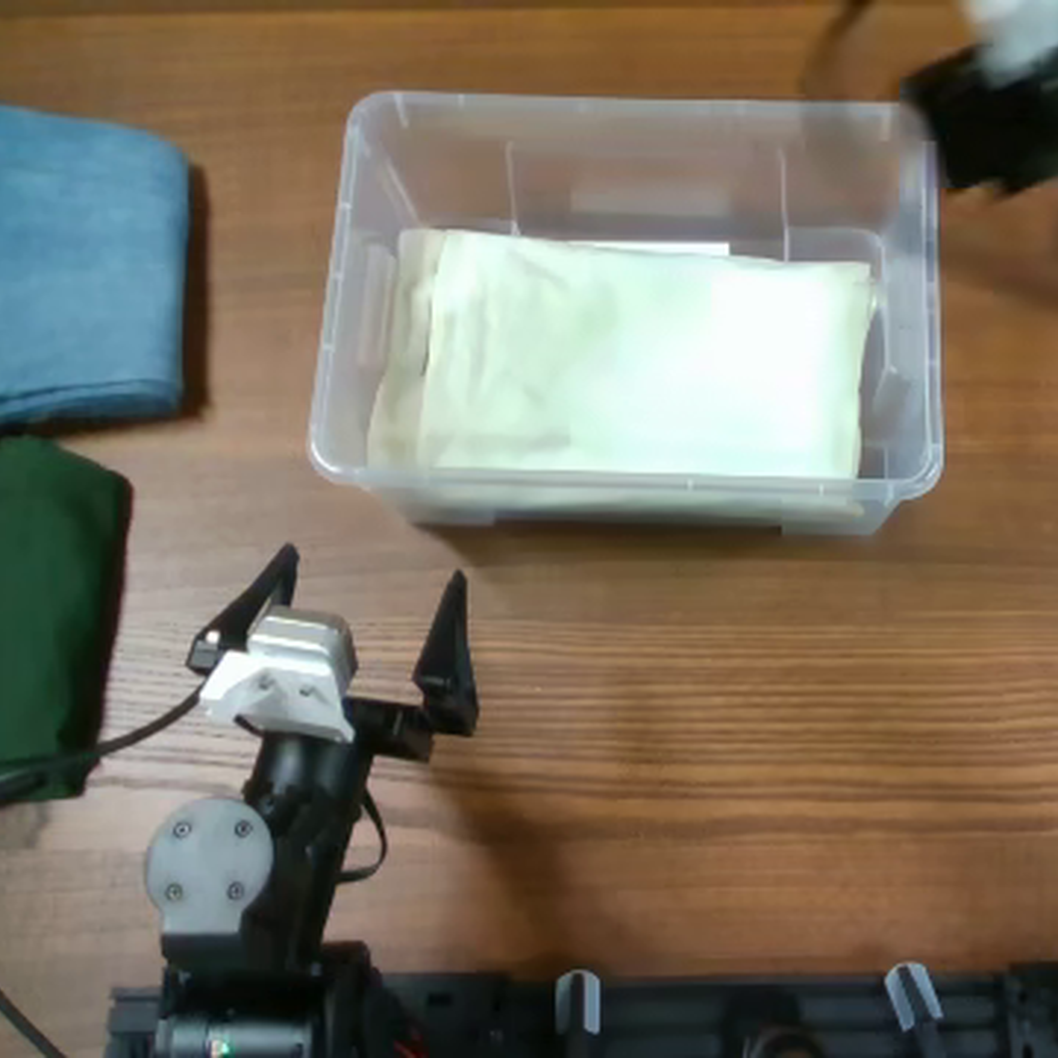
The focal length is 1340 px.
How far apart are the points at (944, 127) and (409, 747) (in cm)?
41.0
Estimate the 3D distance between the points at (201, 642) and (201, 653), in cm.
0.6
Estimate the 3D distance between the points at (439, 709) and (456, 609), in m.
0.06
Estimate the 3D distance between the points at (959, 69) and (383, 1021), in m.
0.57
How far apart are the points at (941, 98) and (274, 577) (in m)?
0.43
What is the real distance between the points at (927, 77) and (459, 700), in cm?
38.6
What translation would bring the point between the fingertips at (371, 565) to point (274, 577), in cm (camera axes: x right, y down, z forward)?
-5.0, 0.6, -1.2
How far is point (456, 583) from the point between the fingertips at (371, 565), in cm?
5.3
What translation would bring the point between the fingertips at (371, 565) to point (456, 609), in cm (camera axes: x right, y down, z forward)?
5.1, 2.3, -1.7
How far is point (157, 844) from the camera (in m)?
0.59
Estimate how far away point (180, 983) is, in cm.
64.3
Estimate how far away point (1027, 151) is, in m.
0.63
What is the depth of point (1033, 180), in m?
0.64
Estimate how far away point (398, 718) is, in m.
0.68
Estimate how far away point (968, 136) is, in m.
0.64
